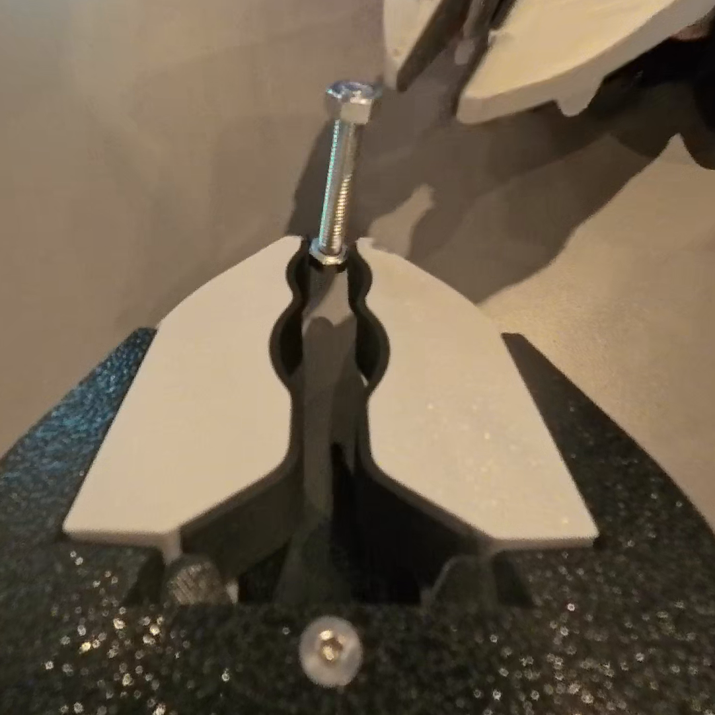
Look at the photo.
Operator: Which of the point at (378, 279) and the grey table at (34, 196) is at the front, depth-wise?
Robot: the point at (378, 279)
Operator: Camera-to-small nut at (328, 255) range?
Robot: about 12.4 cm
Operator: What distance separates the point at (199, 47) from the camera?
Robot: about 20.3 cm
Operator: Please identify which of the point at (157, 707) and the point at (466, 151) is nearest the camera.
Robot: the point at (157, 707)
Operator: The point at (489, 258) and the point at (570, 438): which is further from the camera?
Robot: the point at (489, 258)
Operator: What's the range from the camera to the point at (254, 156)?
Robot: about 18.7 cm
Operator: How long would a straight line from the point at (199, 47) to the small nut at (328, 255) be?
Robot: about 14.5 cm
